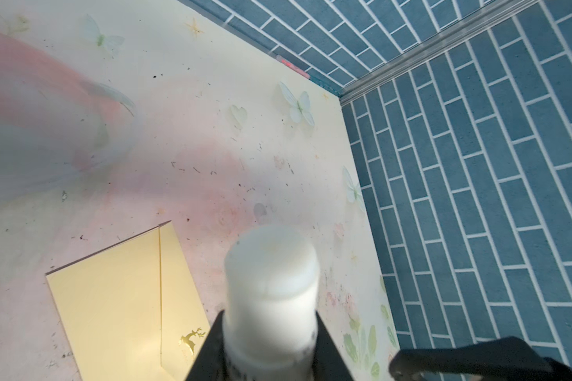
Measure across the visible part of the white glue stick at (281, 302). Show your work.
True span ≈ 2.1 cm
Opposite edges: (227, 301), (316, 304)
Span in pixels = √((316 − 227)² + (304 − 301)²) = 89 px
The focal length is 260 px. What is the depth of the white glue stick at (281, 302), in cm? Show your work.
Depth = focal length × true span ÷ span in pixels = 260 × 2.1 ÷ 89 = 6.1 cm
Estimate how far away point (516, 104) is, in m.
0.527
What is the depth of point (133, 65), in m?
0.311
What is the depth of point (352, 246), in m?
0.556
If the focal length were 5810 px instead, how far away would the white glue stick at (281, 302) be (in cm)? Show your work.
Depth = focal length × true span ÷ span in pixels = 5810 × 2.1 ÷ 89 = 137.1 cm
